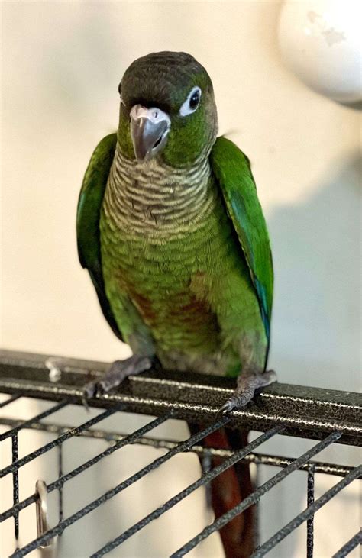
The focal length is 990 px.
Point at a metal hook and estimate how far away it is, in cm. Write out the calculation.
Position in the image: (42, 511)
Edge pixels: (40, 480), (45, 547)
Span in the image = sqrt((45 - 40)^2 + (547 - 480)^2) = 67 px
True span: about 2.4 cm
Depth = focal length * true span / span in the image = 990 * 2.4 / 67 = 35.5 cm
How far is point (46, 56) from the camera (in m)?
0.52
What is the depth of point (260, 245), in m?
0.43
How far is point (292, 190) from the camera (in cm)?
48.9
